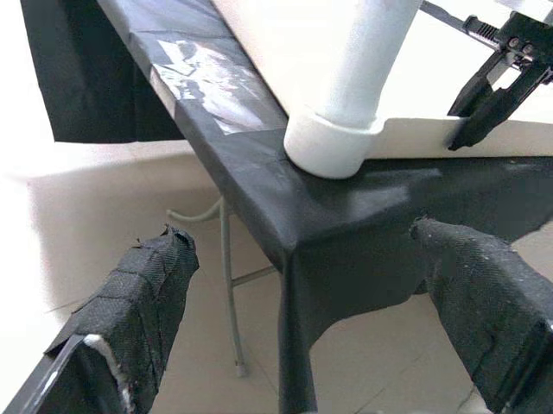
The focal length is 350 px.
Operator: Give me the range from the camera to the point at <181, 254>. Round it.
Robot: The depth is 9 cm.
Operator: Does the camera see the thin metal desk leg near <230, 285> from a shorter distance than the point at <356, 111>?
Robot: no
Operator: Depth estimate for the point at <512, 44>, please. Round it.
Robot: Approximately 25 cm.
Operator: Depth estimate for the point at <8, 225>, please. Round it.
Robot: 89 cm.
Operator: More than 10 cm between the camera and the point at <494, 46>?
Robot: yes
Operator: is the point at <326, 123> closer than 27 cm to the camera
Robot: yes
